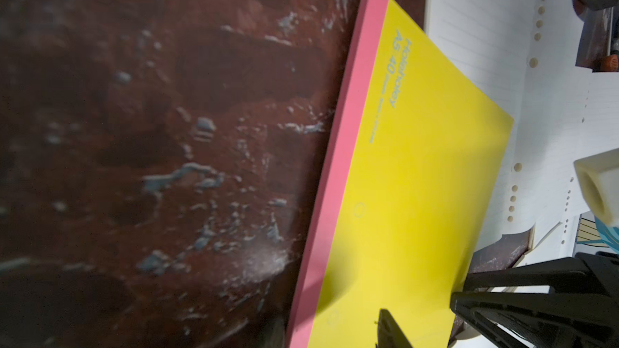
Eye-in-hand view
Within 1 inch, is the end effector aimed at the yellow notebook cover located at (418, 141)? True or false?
False
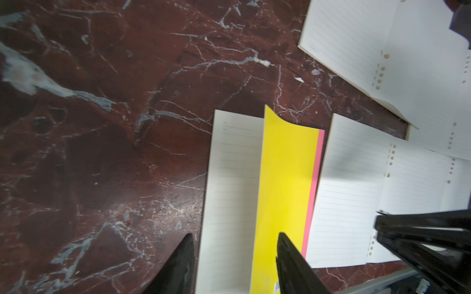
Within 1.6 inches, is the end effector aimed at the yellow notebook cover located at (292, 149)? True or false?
False
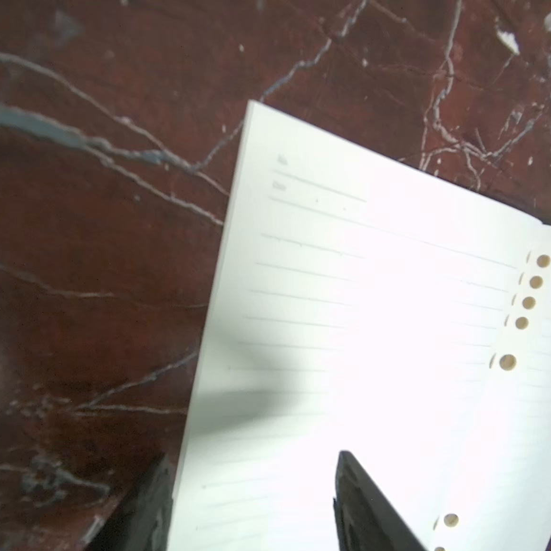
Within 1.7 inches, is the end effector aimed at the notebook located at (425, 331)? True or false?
False
